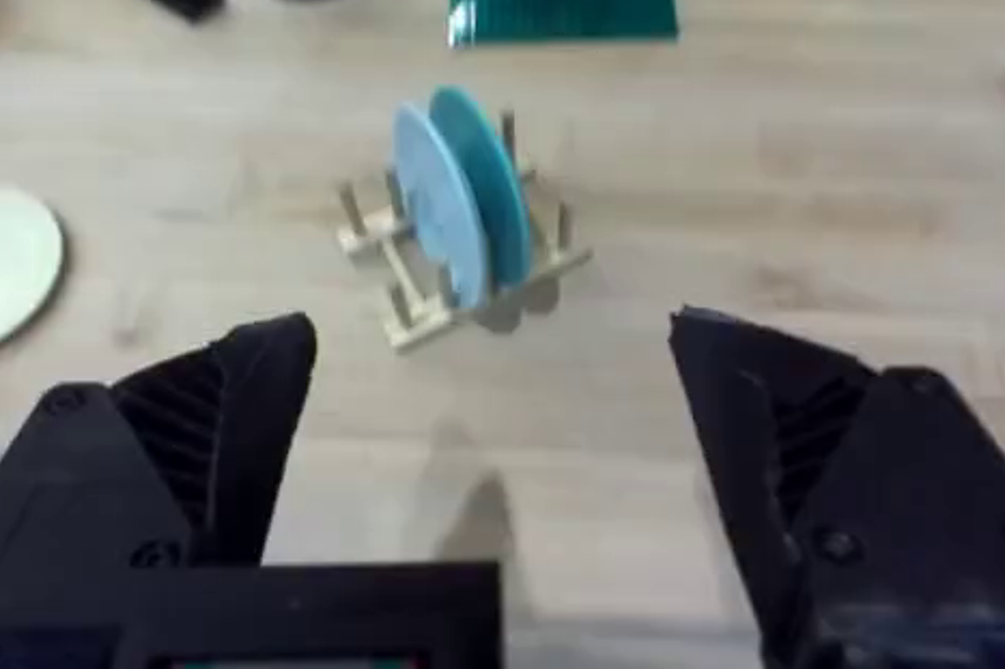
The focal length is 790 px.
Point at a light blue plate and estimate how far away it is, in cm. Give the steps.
Pixel: (461, 121)
Edges: (451, 86), (525, 277)
Apparent size = sqrt((525 - 451)^2 + (277 - 86)^2) = 205 px
True size ≈ 10.2 cm
Distance = focal length * true size / apparent size = 790 * 10.2 / 205 = 39.3 cm
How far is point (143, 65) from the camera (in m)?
0.559
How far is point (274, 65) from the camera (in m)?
0.552
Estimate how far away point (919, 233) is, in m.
0.469
